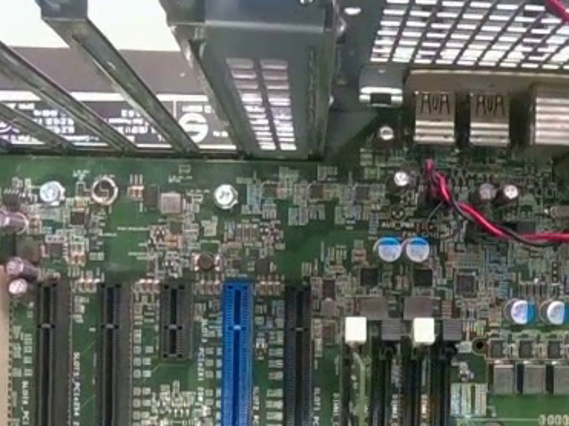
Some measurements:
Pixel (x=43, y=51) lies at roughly 13 cm from the camera.
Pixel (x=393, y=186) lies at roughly 21 cm from the camera.
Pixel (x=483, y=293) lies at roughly 20 cm from the camera.
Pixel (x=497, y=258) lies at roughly 21 cm from the camera.
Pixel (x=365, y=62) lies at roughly 18 cm from the camera.
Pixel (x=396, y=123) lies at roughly 21 cm from the camera.
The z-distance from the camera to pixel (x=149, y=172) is 21 cm.
